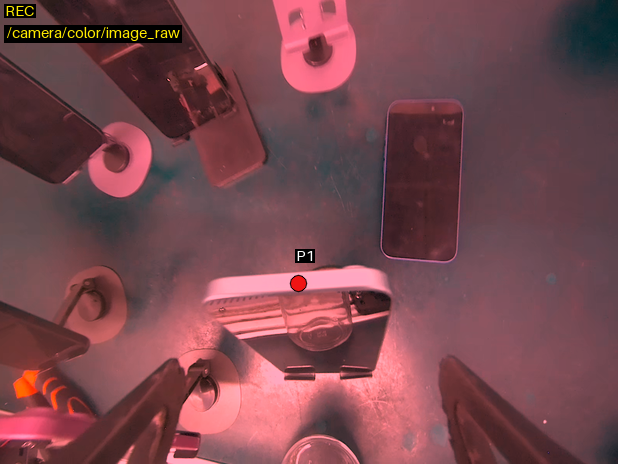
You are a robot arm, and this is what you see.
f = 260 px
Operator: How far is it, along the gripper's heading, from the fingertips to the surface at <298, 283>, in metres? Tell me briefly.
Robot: About 0.008 m, forward only.
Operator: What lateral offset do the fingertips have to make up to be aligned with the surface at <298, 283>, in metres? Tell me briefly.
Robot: Close to 0.003 m to the left.
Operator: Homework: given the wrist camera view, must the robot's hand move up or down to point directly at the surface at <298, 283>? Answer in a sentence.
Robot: It's up.
